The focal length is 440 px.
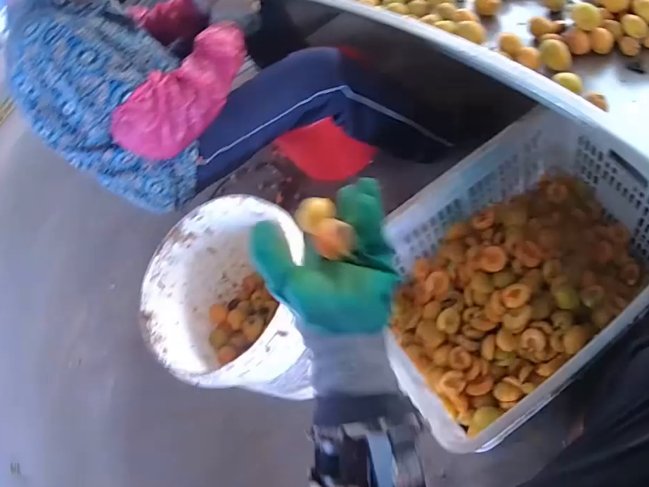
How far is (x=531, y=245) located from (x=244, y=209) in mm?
480

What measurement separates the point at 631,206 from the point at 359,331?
63.8cm

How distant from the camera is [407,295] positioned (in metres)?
0.809

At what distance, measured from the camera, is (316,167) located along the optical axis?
101.0 centimetres

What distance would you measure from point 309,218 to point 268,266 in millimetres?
69

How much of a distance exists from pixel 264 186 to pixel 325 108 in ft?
1.516

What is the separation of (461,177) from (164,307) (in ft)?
1.833

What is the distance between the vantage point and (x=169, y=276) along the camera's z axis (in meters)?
0.769

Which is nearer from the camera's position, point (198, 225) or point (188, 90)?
point (188, 90)

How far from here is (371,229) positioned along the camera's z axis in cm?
36.4

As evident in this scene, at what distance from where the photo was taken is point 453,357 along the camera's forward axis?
67.4cm

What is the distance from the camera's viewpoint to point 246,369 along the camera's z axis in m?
0.604

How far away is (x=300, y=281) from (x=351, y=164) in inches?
28.11

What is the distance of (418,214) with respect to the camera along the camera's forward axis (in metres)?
0.692

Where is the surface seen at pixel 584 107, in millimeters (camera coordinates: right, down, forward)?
(317, -181, 454)

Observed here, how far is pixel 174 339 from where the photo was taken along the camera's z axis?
73.3 cm

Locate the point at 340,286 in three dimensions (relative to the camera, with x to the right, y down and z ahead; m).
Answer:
(0.012, 0.033, 0.334)

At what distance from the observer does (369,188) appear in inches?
14.59

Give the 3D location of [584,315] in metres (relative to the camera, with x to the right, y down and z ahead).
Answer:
(0.425, 0.106, 0.615)
